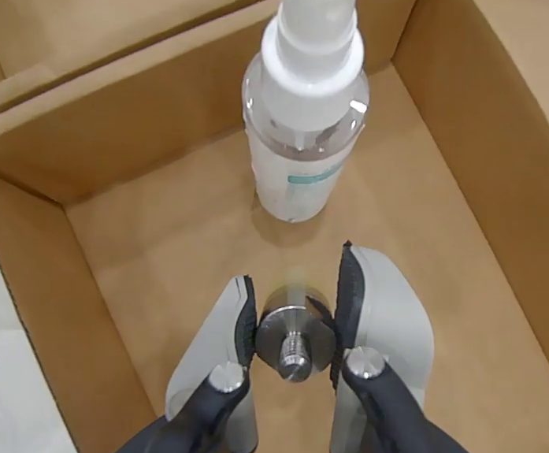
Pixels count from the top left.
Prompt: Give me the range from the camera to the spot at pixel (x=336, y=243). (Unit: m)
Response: 0.207 metres

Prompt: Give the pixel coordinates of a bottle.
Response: (x=307, y=113)

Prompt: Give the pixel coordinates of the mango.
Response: I don't see a mango.

